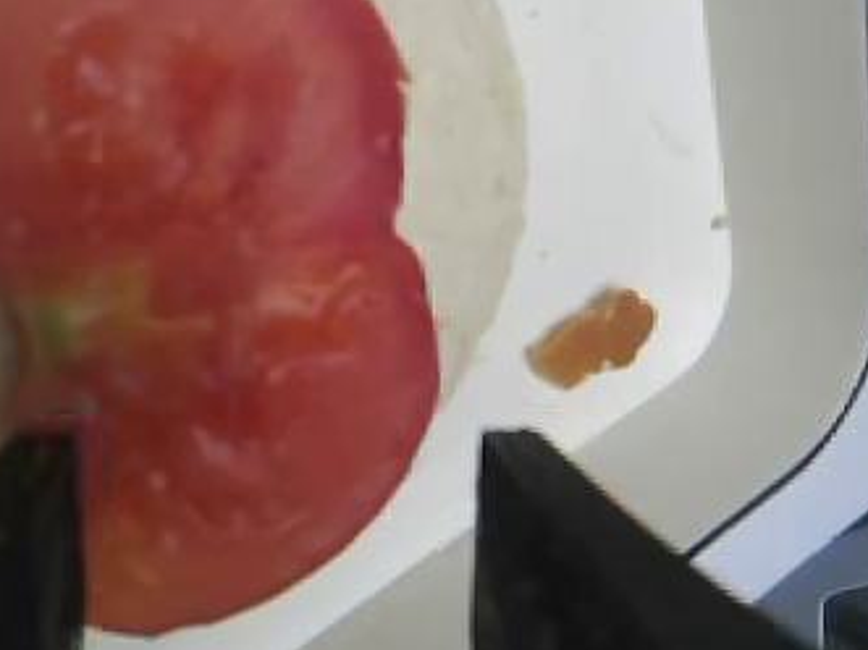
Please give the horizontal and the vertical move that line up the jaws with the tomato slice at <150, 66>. left: 0.5 inches; up: 1.5 inches
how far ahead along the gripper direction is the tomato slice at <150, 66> 1.1 inches
